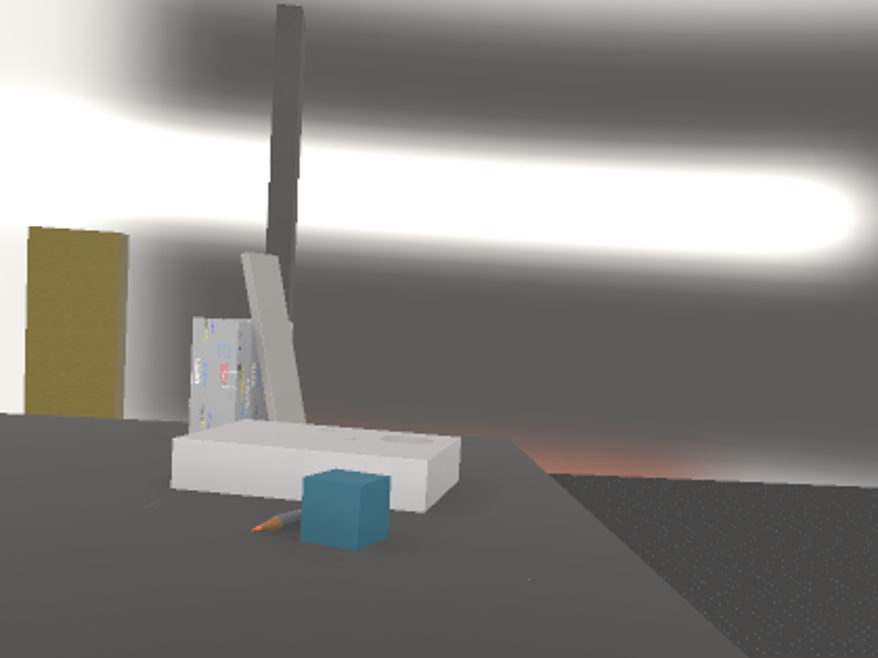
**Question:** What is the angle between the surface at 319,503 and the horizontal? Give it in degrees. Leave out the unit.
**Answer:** 90

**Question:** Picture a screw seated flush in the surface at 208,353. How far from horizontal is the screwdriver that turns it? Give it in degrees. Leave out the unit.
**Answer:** 0

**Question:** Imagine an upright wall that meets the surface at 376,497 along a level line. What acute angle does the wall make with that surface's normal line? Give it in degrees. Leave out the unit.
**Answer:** 90

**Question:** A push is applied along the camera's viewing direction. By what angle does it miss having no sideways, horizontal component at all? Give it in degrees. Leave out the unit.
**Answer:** 89

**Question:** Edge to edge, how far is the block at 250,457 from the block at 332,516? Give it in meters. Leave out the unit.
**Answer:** 0.07

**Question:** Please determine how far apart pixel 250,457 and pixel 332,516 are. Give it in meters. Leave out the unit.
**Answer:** 0.15

